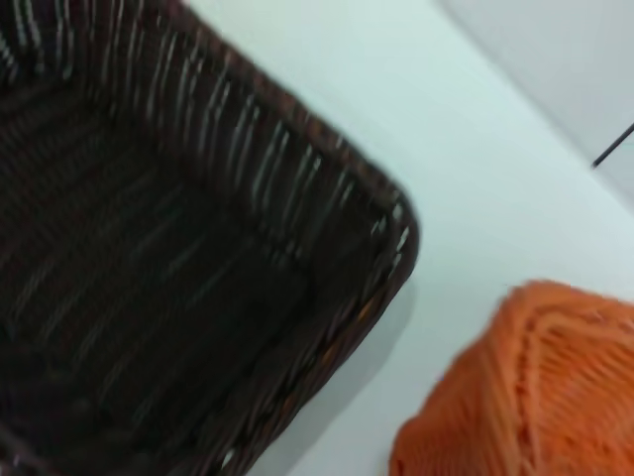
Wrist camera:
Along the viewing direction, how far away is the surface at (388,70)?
0.487 m
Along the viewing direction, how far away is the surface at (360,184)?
0.303 m
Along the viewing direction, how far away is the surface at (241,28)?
0.468 m
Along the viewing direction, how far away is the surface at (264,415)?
0.226 m
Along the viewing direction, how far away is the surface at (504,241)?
0.427 m
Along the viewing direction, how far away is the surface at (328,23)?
0.496 m
